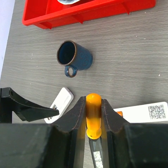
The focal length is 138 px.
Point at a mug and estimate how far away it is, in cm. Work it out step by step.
Pixel: (75, 57)
Edges: (65, 41), (82, 70)
Size in the image = √((82 − 65)² + (70 − 41)²) = 34 px
Actual size ≈ 8.2 cm
Distance from the camera = focal length × actual size / size in the image = 138 × 8.2 / 34 = 33.3 cm
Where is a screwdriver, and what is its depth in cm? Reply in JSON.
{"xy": [93, 120], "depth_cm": 13.8}
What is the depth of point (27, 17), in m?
0.464
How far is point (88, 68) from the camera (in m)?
0.385
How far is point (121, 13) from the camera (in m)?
0.344
